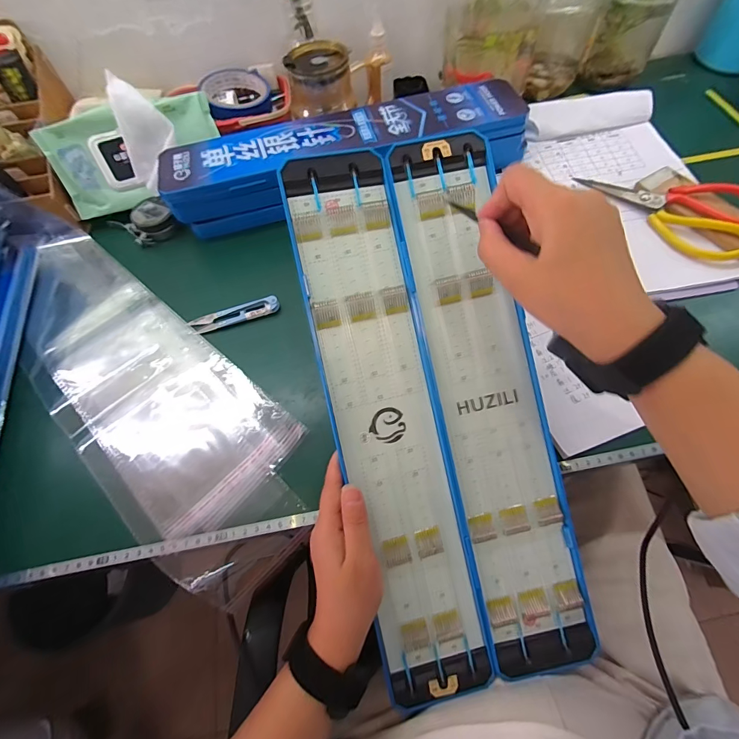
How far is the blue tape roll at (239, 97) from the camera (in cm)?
50.7
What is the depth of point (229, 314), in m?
0.409
